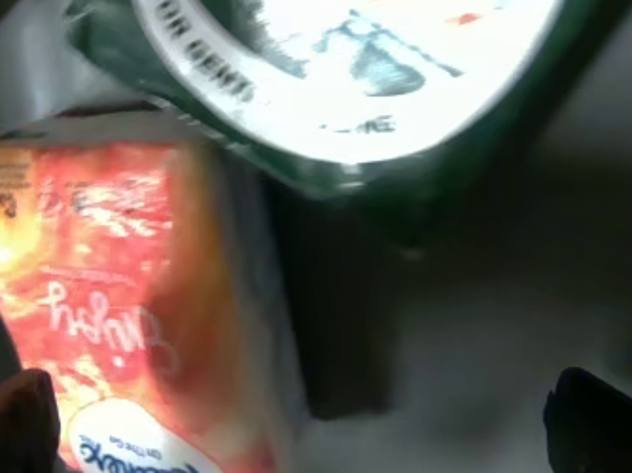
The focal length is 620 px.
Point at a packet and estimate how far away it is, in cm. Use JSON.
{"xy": [112, 209], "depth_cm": 9.6}
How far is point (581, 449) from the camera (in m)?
0.079
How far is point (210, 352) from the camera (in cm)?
10.2
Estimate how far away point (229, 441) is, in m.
0.107
